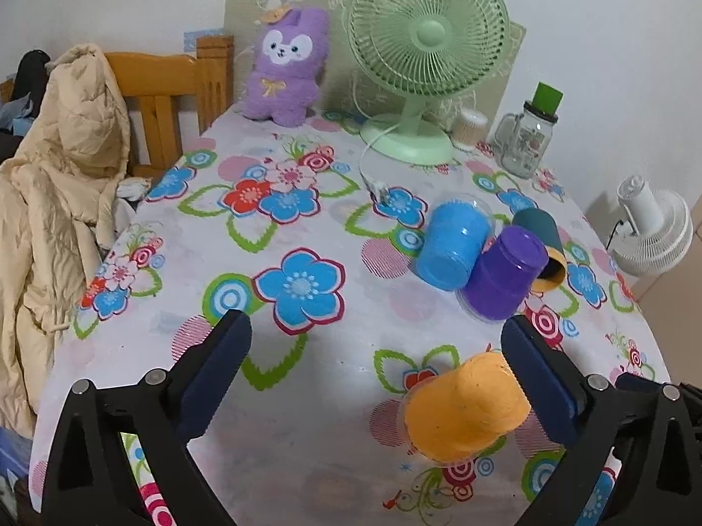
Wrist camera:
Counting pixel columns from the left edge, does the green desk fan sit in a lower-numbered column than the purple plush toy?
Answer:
no
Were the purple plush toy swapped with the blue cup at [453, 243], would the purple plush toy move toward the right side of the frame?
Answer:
yes
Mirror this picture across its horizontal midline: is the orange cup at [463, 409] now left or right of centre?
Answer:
right
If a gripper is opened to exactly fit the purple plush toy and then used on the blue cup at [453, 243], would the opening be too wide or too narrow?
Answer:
too wide
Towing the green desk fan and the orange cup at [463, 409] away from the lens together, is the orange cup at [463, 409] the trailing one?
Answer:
yes
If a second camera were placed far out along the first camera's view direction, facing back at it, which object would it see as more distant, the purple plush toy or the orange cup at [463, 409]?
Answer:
the orange cup
